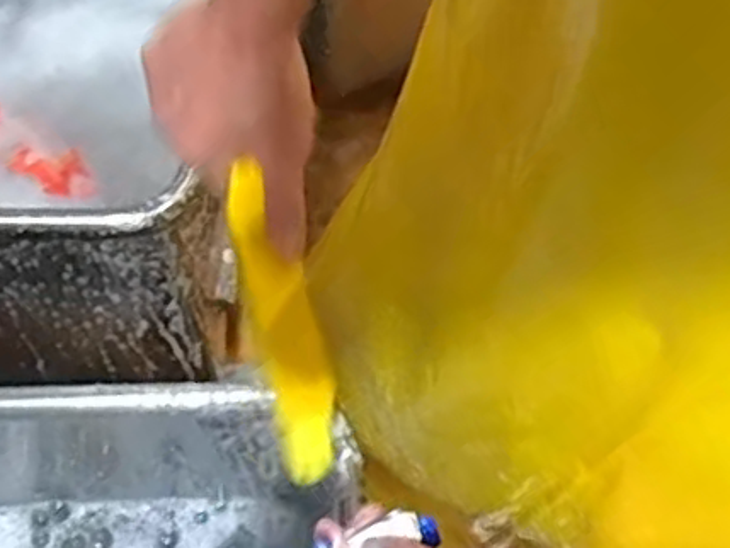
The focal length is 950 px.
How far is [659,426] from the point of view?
0.30 metres

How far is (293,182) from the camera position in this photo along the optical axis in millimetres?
567

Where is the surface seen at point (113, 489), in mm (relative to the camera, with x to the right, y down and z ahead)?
(-241, 206, 907)

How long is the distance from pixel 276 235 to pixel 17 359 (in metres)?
0.49

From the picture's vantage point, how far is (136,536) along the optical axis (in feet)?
2.94

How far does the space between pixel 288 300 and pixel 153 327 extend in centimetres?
37.1

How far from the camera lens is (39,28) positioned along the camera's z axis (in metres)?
1.33

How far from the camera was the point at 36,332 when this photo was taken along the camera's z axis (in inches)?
35.14

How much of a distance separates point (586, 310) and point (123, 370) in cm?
77.1

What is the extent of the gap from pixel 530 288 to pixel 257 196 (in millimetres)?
280

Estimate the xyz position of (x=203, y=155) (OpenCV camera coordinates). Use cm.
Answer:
(-9.6, -7.0, 56.3)

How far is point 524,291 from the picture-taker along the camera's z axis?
332 mm

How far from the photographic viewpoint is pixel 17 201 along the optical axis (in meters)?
1.18

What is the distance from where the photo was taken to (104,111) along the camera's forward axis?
1254 millimetres

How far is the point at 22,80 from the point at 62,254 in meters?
0.62

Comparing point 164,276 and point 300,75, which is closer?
point 300,75

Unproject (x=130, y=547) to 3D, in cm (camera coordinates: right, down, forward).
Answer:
(-22.0, 25.6, 89.1)

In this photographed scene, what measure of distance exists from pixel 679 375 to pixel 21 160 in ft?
3.65

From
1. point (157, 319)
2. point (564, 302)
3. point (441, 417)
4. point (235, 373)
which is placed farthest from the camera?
point (235, 373)

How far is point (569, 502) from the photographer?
0.40m

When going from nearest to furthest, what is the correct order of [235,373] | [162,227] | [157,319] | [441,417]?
1. [441,417]
2. [162,227]
3. [157,319]
4. [235,373]

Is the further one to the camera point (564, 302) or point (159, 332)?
point (159, 332)

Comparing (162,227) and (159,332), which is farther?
(159,332)
